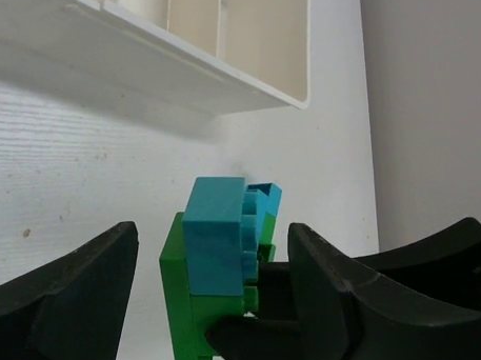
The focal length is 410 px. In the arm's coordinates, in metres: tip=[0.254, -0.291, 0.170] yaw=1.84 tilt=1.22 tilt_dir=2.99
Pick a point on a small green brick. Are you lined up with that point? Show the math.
Small green brick: pixel (172, 259)
Spot straight below the gripper: (217, 230)
Gap right in the picture ≈ -0.012 m
Gap up in the picture ≈ -0.010 m
Picture right, in the arm's axes = (cos(yaw), sin(yaw)) = (cos(1.84), sin(1.84)) = (-0.266, 0.964)
Picture up, in the arm's axes = (-sin(yaw), cos(yaw)) = (-0.964, -0.266)
Move = gap right × picture right + gap up × picture up = -0.012 × (-0.266, 0.964) + (-0.010) × (-0.964, -0.266) = (0.013, -0.009) m
Target = tip + move = (0.254, -0.291) + (0.013, -0.009) = (0.267, -0.300) m
Distance to move = √(0.013² + (-0.009)²) = 0.016 m
Lined up (within 0.02 m)? 0.016 < 0.02, so yes
